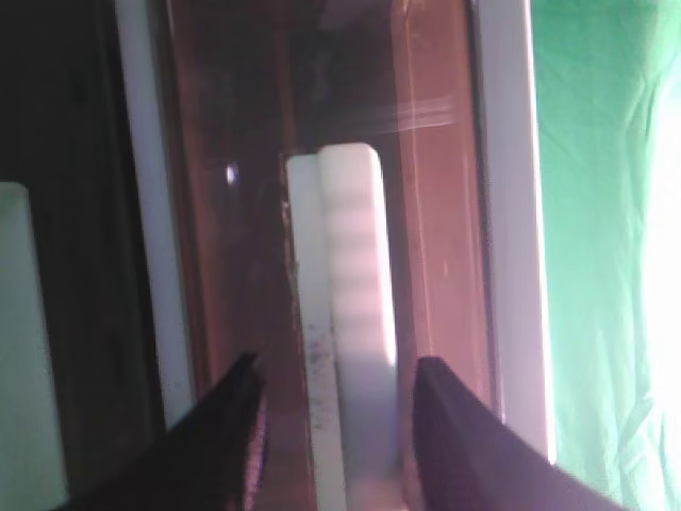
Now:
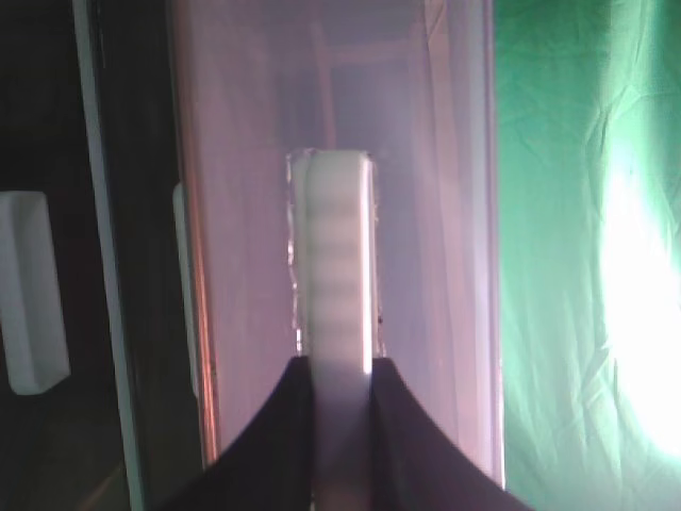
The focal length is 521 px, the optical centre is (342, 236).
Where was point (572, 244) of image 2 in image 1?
[608, 261]
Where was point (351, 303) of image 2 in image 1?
moved
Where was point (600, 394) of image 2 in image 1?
[643, 456]
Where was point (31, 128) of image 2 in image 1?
out of view
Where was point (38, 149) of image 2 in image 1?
out of view
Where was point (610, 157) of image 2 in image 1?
[657, 145]
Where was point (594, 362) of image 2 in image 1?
[635, 415]
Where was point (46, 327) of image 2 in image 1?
out of view
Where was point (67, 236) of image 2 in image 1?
out of view
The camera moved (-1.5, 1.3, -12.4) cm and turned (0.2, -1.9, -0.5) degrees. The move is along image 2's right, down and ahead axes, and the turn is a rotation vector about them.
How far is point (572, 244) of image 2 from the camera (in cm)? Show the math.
Same point in image 1: (608, 261)
Lens distortion: small
Corrected for the turn = (608, 261) rotated by (-0.2, 1.9, 0.5) degrees = (630, 266)
Disparity in x = 630 - 572 = 58 px
Pixels from centre = 630 - 342 = 288 px
Depth = (focal length * move right - pixels from centre * move ahead) / disparity = (521 * (-1.5) - 288 * (-12.4)) / 58 = (-781.5 - (-3571.2)) / 58 = 2789.7 / 58 = 48.1 cm
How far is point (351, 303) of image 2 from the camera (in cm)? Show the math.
Same point in image 1: it moved, so can't triangulate
Depth by eye: about 10.3 cm
